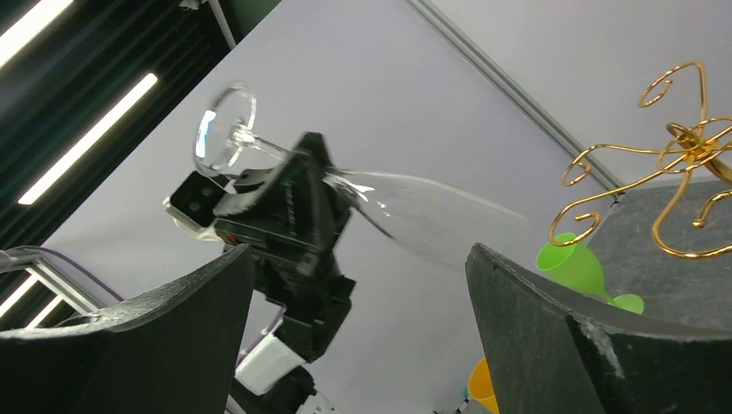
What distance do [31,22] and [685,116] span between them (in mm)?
2378

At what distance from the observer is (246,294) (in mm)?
136

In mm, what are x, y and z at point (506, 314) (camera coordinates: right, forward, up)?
(41, 108, -31)

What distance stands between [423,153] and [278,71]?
39.4 cm

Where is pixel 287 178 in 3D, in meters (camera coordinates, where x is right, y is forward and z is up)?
(-0.051, 0.250, 0.020)

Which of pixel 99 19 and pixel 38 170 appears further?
pixel 38 170

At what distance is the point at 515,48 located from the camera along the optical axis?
2.709 ft

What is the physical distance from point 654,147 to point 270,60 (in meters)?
0.86

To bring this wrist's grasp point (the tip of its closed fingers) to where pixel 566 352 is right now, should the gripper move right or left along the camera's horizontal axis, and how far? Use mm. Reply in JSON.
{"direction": "right", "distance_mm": 43}

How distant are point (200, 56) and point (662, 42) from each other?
9.659 ft

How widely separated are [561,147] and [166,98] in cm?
284.0

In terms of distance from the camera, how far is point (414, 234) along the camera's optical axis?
0.795ft

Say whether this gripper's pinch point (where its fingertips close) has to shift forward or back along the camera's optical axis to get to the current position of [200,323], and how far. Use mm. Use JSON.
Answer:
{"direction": "back", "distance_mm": 51}

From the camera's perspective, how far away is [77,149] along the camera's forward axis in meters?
2.42

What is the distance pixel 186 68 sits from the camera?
278.5cm

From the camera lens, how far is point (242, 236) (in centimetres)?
29.4

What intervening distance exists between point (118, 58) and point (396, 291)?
2.28 m

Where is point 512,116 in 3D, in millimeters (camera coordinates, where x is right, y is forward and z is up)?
(374, 940, 231)

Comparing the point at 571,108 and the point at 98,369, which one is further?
the point at 571,108

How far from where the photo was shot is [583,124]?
2.848 ft

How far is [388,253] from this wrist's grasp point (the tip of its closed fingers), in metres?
0.75

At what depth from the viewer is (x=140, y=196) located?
2.700ft

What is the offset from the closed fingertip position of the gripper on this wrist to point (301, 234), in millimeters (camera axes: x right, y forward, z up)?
(-45, 127, -2)

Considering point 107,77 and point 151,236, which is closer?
point 151,236

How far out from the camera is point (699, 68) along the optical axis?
23.22 inches

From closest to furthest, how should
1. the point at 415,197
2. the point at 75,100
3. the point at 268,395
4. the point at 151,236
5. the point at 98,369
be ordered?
the point at 98,369, the point at 415,197, the point at 268,395, the point at 151,236, the point at 75,100

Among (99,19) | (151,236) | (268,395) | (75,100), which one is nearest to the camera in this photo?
(268,395)
